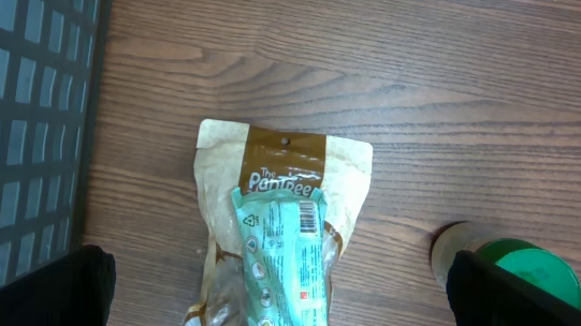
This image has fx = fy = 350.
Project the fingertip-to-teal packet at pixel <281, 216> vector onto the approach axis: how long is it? Approx. 0.144 m
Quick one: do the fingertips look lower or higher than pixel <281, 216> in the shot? Lower
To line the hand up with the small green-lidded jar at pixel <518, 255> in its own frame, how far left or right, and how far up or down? 0.159 m to the right, 0.094 m down
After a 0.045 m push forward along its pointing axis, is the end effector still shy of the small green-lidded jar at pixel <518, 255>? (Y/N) Y
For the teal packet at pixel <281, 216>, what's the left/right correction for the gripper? 0.004 m to the right
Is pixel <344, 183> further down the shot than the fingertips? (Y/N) N
